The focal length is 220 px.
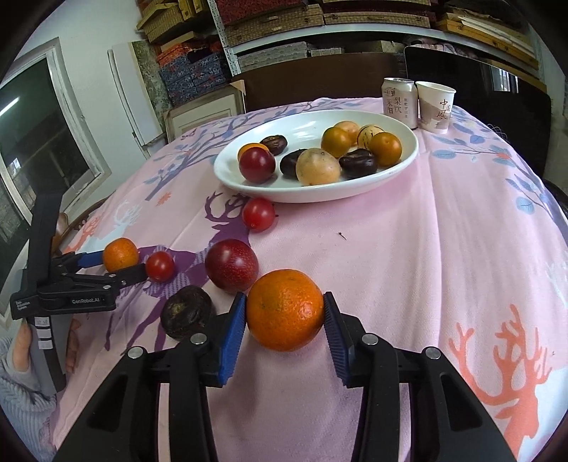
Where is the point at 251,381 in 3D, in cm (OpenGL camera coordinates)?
(-2.1, -8.4, -11.2)

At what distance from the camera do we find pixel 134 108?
3.225ft

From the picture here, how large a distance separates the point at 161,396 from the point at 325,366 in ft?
0.383

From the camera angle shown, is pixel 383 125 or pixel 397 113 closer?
pixel 383 125

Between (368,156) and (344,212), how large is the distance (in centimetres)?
6.5

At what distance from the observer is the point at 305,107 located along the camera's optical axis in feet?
1.481

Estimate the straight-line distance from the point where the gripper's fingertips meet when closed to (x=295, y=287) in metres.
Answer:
0.028

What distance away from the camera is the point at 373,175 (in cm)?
15.9

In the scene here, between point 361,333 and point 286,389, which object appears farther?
point 286,389

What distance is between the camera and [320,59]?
0.791m

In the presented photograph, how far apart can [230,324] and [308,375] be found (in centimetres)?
5.9

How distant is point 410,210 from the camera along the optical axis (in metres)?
0.174

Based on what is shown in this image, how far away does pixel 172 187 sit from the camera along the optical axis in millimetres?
325

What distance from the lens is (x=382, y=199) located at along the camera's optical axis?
0.192 m

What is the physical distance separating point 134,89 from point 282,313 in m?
1.668

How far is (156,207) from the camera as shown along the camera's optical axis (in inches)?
11.59

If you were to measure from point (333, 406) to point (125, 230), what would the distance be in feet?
1.163

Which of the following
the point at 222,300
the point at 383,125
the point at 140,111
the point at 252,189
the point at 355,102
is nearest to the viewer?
the point at 222,300

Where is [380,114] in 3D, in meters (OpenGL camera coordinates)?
(0.144, 0.194, -0.269)

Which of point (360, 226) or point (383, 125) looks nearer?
point (360, 226)

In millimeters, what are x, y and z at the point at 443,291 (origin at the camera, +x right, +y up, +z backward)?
(105, -33, -116)

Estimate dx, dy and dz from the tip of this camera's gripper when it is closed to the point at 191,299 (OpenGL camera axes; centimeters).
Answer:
(-6.6, -0.3, -0.8)

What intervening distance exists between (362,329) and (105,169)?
1.495 meters

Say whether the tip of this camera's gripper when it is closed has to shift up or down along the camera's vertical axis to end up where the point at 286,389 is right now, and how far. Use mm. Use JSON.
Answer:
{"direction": "down", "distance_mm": 47}

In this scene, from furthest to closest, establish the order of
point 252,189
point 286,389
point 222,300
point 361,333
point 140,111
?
point 140,111
point 252,189
point 222,300
point 286,389
point 361,333

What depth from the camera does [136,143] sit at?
110.1 centimetres

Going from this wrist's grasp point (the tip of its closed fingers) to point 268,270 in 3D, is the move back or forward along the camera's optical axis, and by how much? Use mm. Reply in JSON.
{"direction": "forward", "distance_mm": 39}
